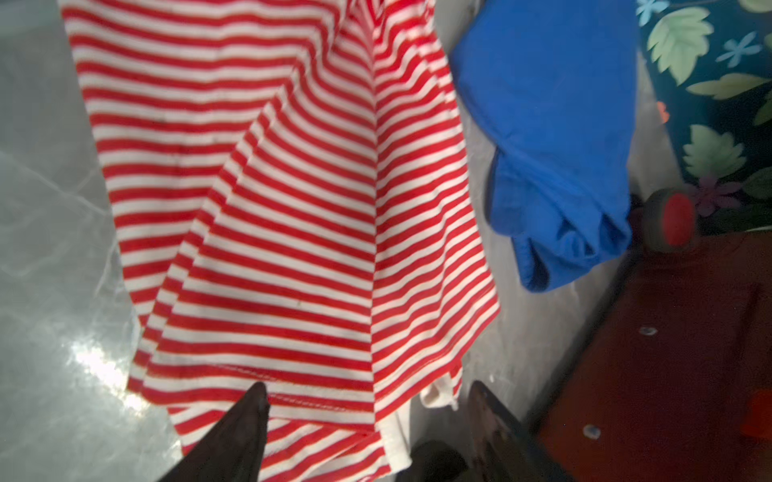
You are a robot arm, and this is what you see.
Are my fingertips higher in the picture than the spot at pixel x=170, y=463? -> yes
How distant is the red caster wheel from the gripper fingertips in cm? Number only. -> 32.0
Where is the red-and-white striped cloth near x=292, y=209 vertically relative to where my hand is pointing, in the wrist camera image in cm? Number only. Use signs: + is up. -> +4.1
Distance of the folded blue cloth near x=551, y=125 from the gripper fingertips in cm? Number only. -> 23.4
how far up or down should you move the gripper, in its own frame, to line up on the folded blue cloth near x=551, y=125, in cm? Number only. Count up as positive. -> +7.1
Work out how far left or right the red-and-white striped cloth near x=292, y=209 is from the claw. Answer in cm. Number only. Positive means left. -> +3.9
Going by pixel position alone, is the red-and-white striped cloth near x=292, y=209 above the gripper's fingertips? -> yes
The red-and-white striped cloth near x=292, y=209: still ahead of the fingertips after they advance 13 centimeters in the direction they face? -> no
